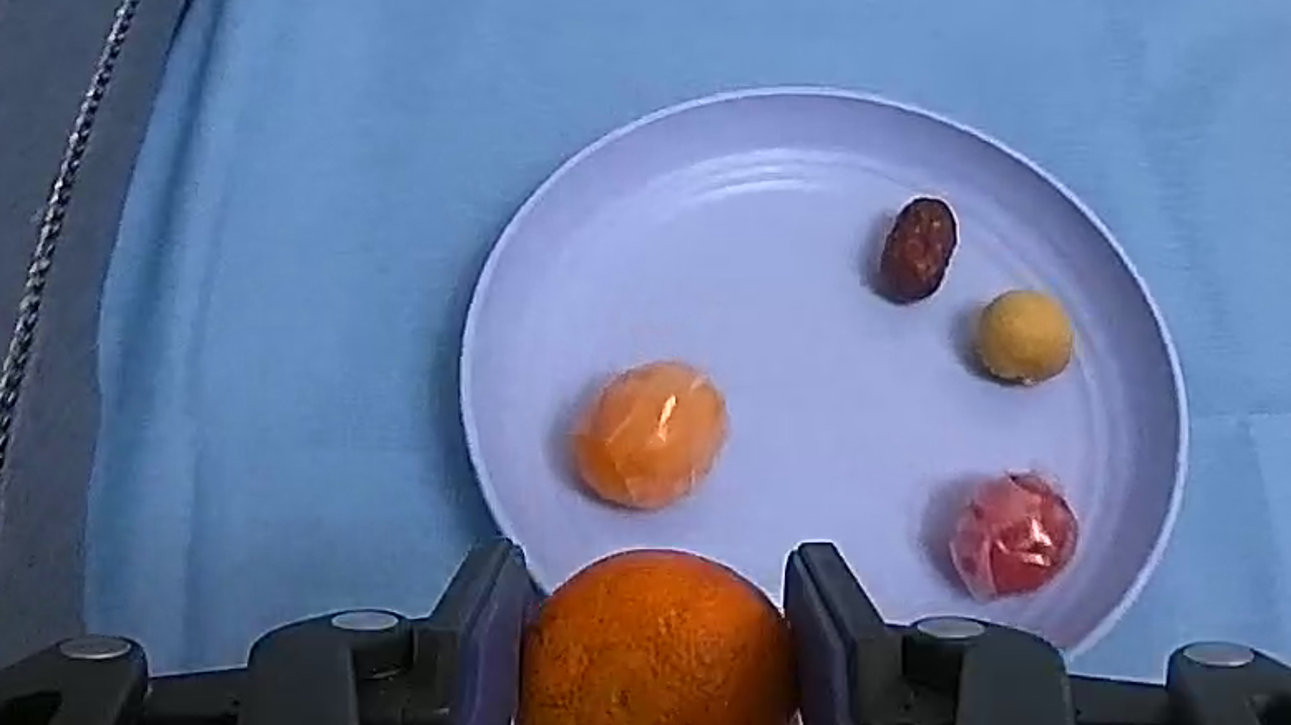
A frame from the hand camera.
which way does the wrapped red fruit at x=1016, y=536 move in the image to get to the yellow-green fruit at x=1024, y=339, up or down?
up
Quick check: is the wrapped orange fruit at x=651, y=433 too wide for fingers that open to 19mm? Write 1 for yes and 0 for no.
1
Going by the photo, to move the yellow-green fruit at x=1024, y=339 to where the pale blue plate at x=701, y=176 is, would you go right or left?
left
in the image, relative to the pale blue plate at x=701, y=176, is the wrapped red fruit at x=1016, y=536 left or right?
right
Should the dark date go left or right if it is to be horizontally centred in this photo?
left
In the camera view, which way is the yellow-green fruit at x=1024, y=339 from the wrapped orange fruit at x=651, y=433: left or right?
right
